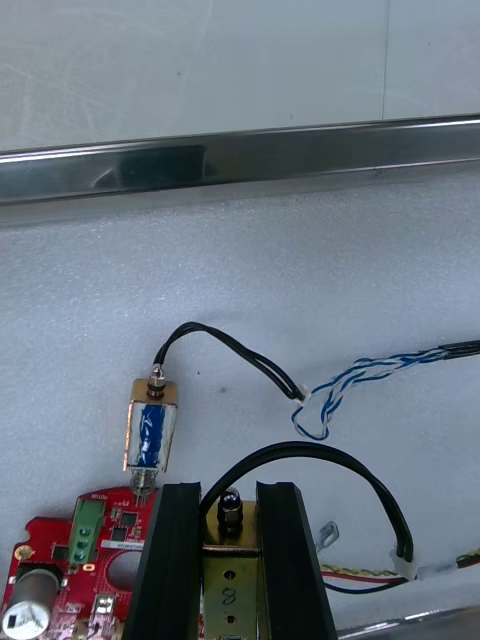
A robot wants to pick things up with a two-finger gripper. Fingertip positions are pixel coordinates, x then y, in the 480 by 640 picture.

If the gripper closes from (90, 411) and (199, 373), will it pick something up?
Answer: Yes

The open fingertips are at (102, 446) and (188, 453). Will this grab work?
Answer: Yes

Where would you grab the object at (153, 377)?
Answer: [[106, 425], [191, 436]]

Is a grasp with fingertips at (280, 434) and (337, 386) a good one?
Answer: No

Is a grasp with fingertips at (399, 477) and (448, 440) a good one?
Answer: No

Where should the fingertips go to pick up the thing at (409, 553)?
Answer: [[343, 495], [394, 456]]

